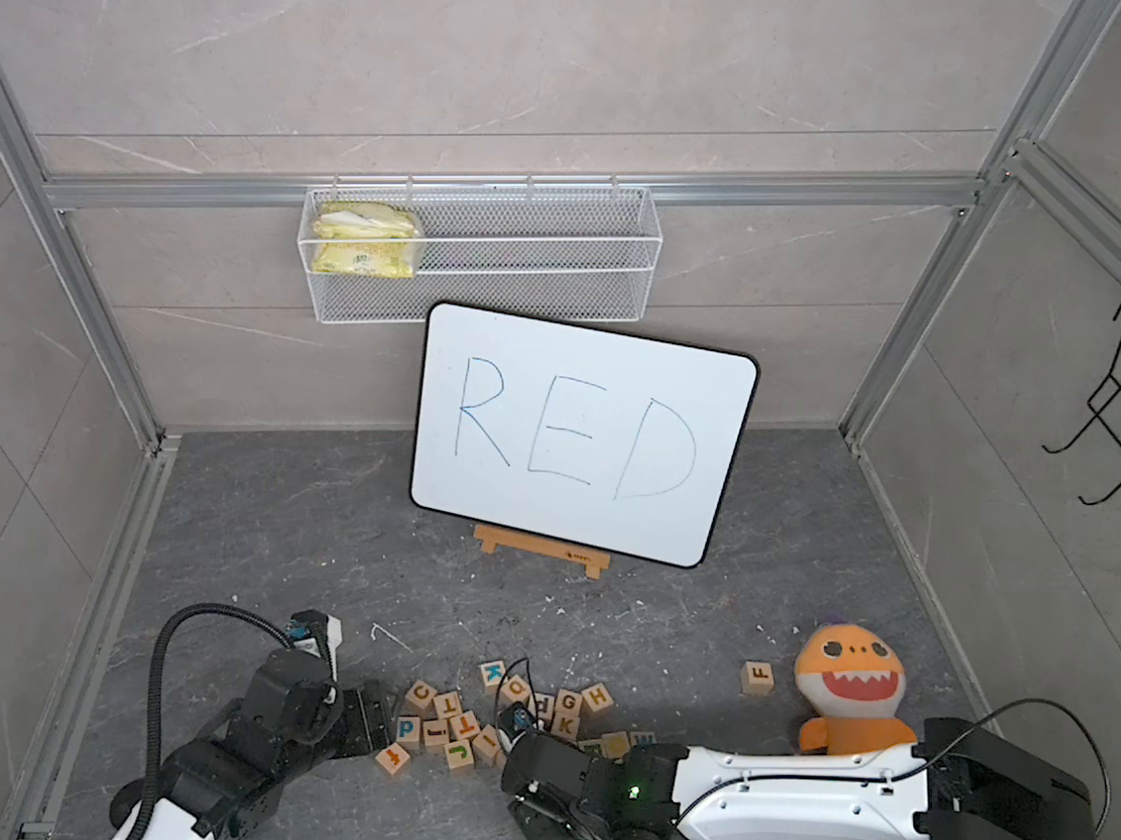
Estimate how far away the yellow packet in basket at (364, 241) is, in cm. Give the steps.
Physical size ≈ 12.3 cm
Endpoints: (313, 241), (415, 241)
Size in the image = 415 − 313 = 102 px
Focal length ≈ 740 px
Depth = focal length × physical size / size in the image = 740 × 12.3 / 102 = 89.2 cm
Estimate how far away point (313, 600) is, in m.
1.032
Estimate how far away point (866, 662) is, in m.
0.875
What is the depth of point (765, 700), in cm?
93.2
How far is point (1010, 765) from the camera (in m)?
0.461
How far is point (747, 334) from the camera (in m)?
1.124
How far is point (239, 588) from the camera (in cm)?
104.1
